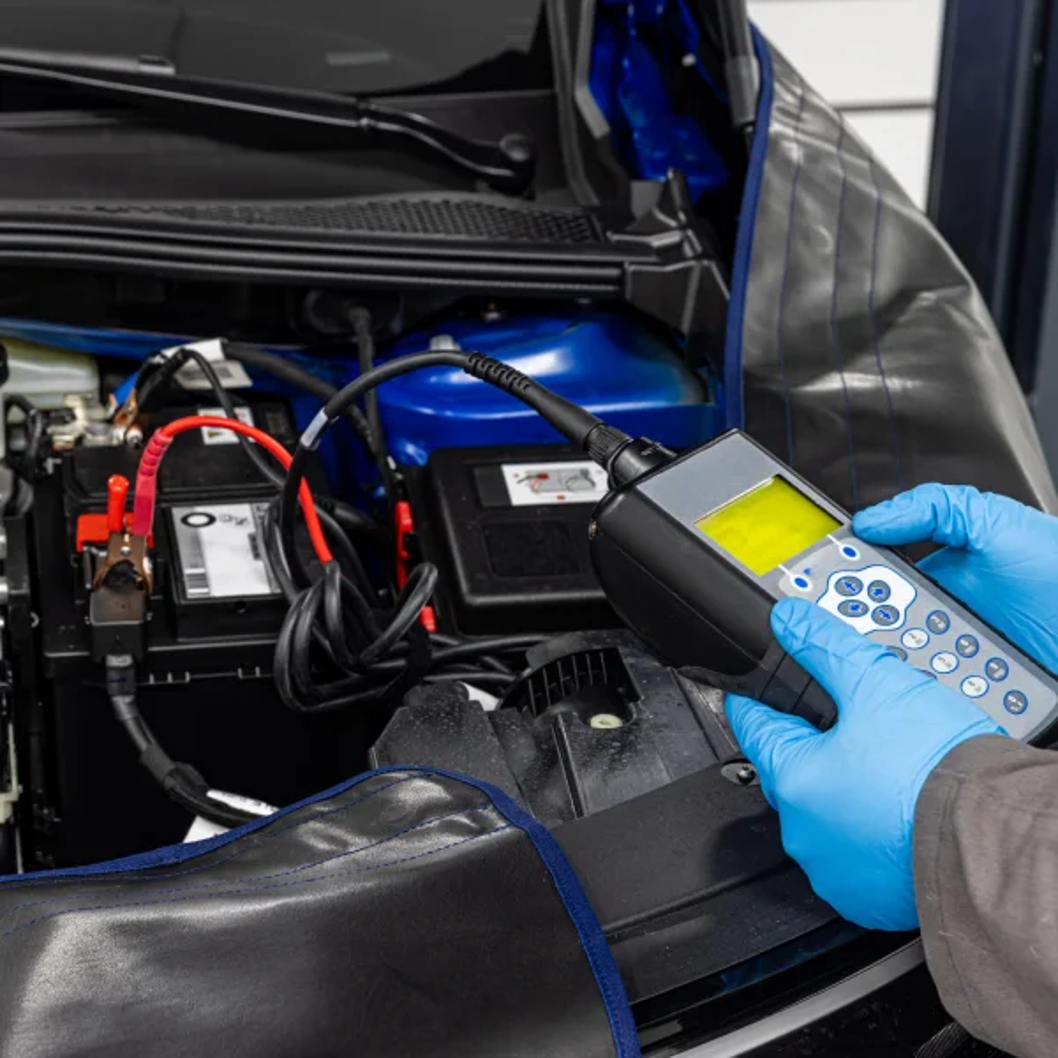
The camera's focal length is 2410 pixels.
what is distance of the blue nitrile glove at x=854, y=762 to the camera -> approximately 36.5 in
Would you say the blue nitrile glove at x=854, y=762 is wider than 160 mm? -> no
